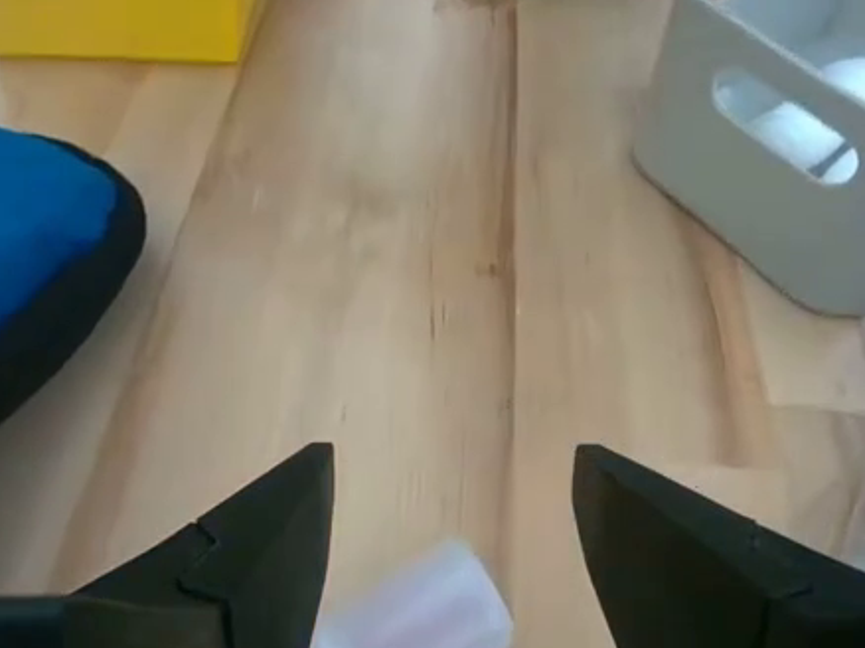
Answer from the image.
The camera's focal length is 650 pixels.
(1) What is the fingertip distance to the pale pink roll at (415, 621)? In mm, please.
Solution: 70
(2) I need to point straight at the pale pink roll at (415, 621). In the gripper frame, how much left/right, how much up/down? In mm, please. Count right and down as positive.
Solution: (-8, 62)
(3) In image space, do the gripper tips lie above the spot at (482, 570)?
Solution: yes
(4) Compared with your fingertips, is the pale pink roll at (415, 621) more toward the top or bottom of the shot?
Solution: bottom
